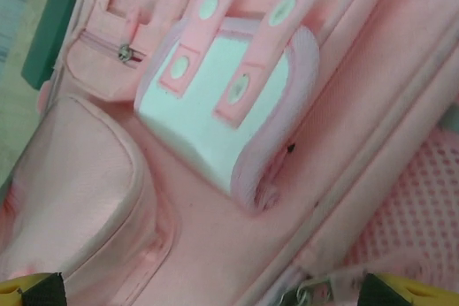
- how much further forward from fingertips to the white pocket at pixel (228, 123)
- Something like 0.06 metres.
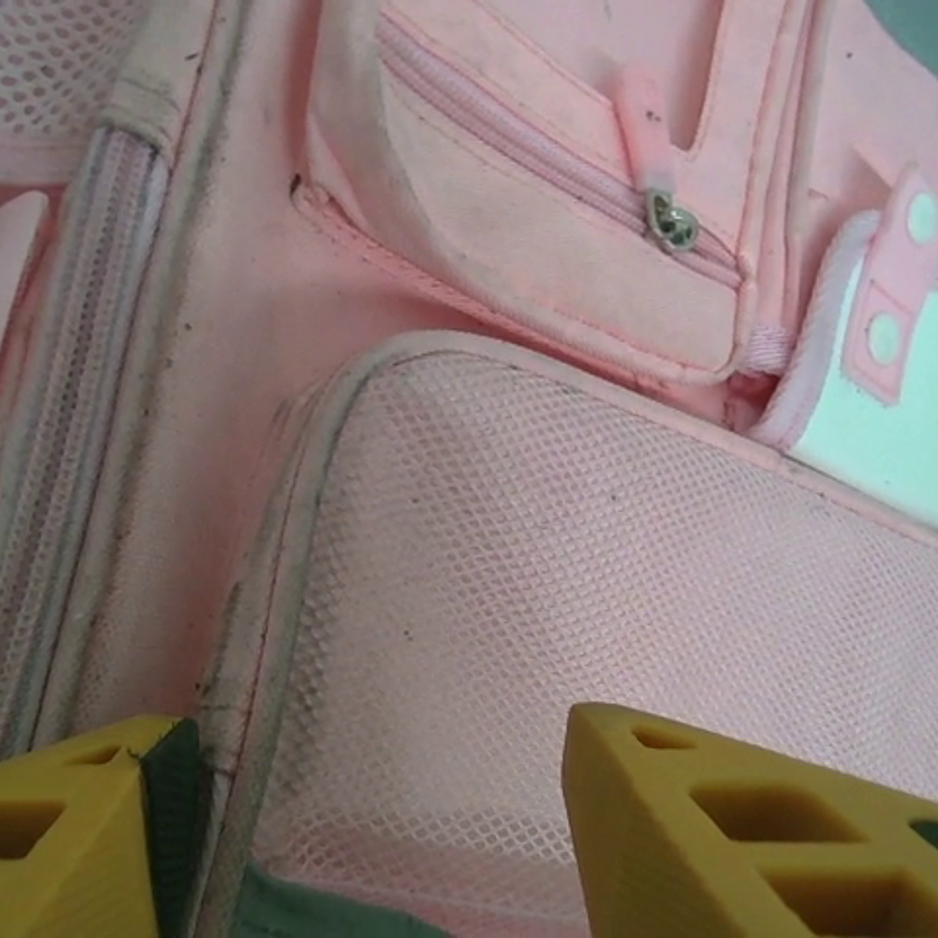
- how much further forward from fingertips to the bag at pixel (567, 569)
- Something like 0.04 metres.
